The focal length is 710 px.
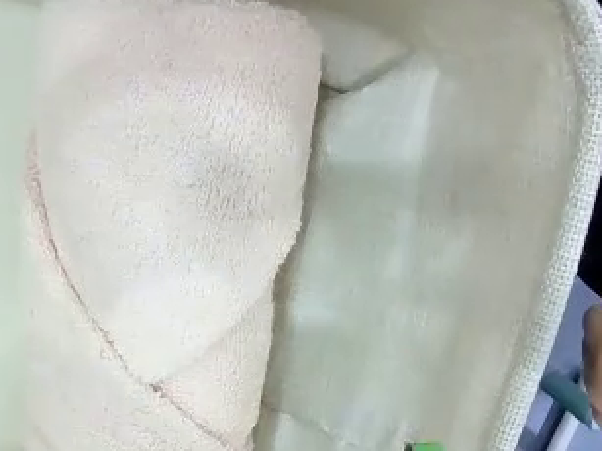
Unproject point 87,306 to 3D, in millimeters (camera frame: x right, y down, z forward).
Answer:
(-55, 21, 176)

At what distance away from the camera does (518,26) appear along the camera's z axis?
0.16 m

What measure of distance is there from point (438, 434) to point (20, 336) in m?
0.14

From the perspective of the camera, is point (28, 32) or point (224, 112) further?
point (28, 32)

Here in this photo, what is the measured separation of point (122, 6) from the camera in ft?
0.54

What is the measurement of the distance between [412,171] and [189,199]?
0.07 metres

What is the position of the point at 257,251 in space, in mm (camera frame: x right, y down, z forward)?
(-11, 7, 186)

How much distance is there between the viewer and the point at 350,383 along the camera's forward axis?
0.23 m

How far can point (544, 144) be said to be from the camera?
165 mm

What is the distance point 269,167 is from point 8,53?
0.305 ft

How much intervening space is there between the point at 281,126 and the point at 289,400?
0.378 feet

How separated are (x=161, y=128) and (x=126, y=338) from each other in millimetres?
55

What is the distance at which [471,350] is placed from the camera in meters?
0.19

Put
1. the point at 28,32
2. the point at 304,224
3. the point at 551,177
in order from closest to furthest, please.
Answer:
the point at 551,177 < the point at 28,32 < the point at 304,224

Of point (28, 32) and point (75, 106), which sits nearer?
point (75, 106)

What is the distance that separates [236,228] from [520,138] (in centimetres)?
7.5

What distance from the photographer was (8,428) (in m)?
0.24

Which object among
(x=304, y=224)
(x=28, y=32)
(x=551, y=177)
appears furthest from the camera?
(x=304, y=224)

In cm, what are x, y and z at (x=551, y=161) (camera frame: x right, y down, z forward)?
(6.1, -1.6, 16.5)

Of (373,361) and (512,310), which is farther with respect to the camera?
(373,361)

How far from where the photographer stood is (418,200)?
0.679 ft

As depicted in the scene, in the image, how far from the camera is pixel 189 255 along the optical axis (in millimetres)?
176

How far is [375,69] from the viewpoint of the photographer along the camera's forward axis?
217 mm
